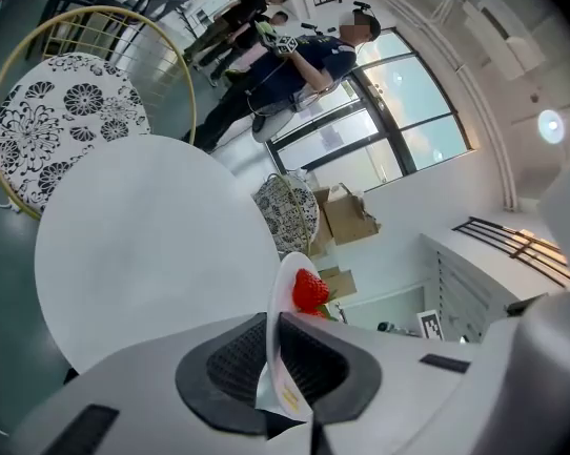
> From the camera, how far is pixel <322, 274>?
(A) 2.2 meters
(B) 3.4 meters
(B)
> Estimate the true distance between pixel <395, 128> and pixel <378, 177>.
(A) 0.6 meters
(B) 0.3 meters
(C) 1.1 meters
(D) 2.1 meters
(C)
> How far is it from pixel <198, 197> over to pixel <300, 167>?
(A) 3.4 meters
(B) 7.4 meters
(A)
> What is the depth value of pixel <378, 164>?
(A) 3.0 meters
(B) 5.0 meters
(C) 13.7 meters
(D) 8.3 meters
(A)
